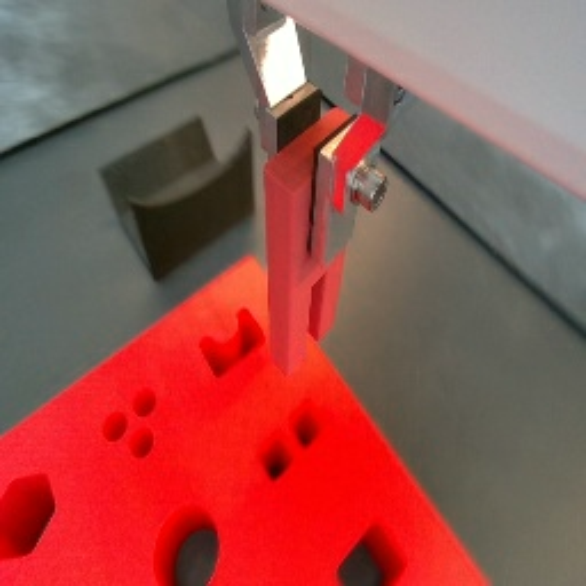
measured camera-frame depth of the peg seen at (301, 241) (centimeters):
13.2
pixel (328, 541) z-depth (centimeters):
19.9
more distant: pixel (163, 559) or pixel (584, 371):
pixel (584, 371)
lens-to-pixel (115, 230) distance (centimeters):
36.8
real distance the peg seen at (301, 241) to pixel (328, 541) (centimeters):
13.6
